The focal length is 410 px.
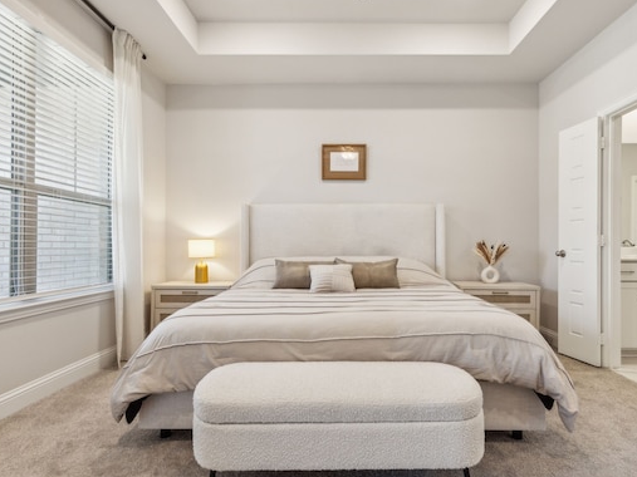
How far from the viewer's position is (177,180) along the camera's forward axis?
435cm

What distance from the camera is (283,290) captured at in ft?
10.4

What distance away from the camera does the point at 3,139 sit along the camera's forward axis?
8.23 ft

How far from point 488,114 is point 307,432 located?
3.82m

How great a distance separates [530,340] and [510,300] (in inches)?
79.8

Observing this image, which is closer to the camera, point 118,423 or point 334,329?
point 334,329

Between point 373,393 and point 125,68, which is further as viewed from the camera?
point 125,68

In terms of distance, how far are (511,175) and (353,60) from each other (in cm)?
200

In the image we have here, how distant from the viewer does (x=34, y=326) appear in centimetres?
267

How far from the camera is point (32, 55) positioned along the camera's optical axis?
2.72 meters

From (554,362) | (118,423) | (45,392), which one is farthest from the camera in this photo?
(45,392)

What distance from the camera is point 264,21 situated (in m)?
3.63

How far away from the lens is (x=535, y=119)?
4.14m

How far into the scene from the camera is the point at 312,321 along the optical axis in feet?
6.45

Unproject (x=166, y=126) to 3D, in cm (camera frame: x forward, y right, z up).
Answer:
(436, -157, 117)

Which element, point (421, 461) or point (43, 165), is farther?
point (43, 165)

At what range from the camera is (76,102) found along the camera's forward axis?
3111 mm

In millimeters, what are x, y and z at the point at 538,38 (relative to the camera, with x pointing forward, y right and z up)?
(3263, 1814, 1648)

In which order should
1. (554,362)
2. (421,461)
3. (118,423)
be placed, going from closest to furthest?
(421,461) → (554,362) → (118,423)

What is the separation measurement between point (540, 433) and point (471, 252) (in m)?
2.34

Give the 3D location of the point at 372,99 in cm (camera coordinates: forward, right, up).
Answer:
(422, 57, 144)

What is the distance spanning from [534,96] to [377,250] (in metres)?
2.33

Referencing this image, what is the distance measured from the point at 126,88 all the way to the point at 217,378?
2.84 metres
